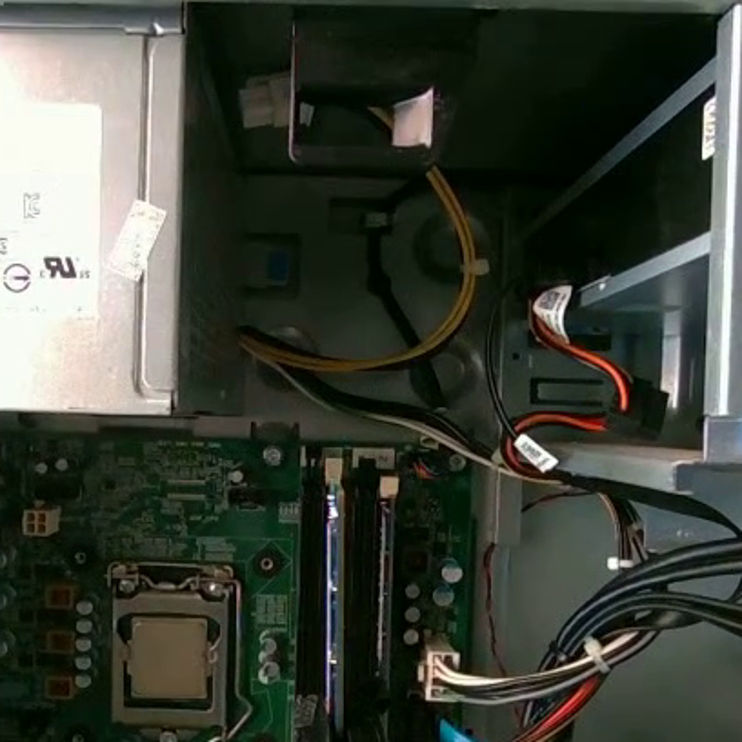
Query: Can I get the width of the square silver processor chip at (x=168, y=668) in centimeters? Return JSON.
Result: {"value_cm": 3.1}
